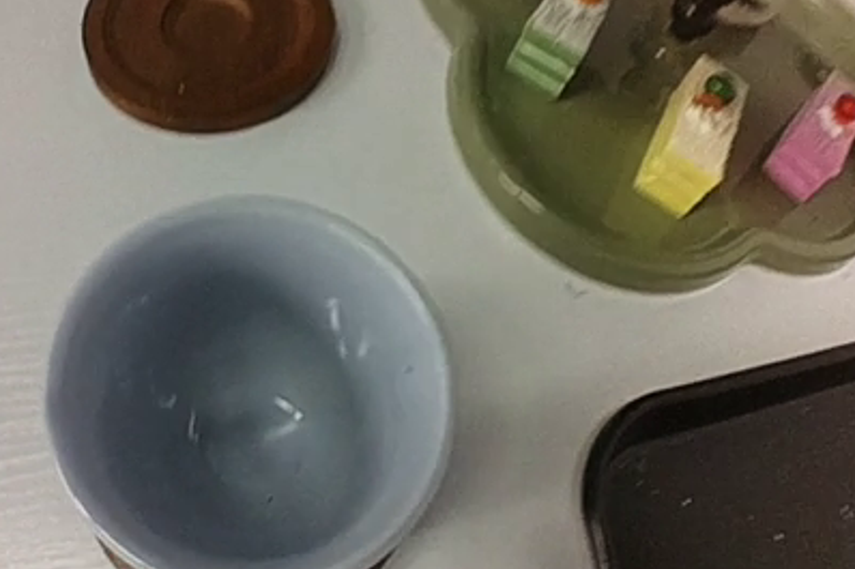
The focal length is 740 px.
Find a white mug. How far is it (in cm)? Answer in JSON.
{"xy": [250, 391], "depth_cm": 21.1}
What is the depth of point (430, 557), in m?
0.235
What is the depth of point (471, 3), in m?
0.323
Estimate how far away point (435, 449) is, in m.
0.153
